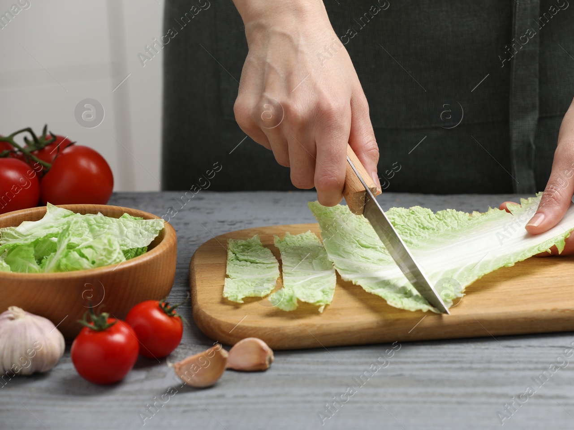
A straight line from the garlic clove at [203, 367] to the wooden cutting board at [476, 311] would be 7.4 inches long.
When the wooden cutting board and the chinese cabbage leaf at [436, 247] are compared by distance to the camera, the closer is the wooden cutting board.
Seen from the camera, the red tomato at [77, 178] lies at a depth of 32.1 inches.
